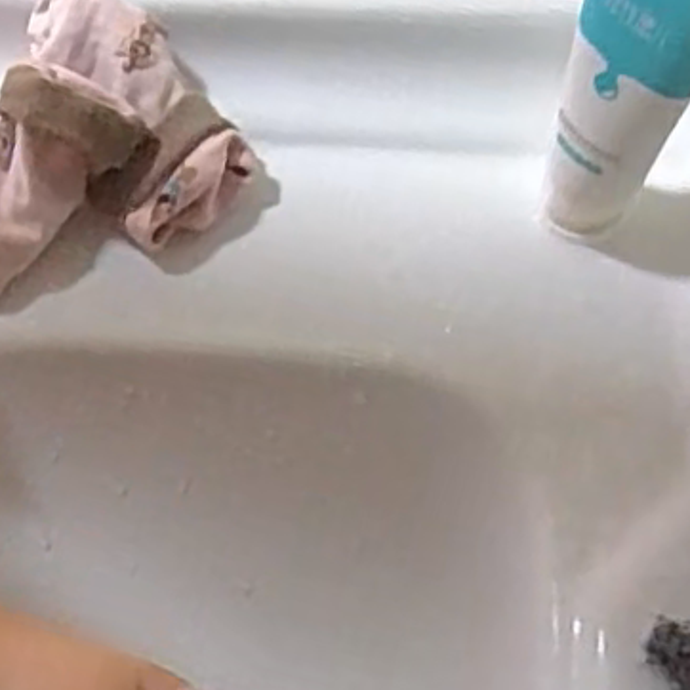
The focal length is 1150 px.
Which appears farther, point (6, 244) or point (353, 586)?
point (353, 586)

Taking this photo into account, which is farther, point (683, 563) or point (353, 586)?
point (353, 586)

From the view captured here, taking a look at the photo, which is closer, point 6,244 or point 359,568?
point 6,244

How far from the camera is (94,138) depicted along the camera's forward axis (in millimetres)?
457

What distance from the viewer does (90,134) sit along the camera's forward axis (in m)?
0.46

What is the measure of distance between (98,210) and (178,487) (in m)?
0.13

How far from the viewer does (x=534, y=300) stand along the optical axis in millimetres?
493

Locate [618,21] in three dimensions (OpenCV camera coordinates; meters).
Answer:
(0.093, -0.110, 0.394)

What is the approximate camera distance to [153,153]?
0.49m

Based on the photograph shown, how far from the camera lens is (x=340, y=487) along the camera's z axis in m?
0.51

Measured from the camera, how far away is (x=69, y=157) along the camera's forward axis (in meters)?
0.46

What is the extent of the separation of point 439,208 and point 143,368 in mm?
146

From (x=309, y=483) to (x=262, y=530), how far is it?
0.03 meters

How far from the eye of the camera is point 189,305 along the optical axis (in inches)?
19.43

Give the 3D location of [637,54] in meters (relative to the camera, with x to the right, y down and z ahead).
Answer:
(0.099, -0.099, 0.395)

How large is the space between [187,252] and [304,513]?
127 mm

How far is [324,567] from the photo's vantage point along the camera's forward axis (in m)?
0.52

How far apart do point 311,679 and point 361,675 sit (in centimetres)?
2.3

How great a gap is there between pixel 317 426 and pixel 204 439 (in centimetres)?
5.1

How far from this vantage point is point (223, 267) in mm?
499

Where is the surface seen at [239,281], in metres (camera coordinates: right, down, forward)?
(-0.046, -0.028, 0.499)
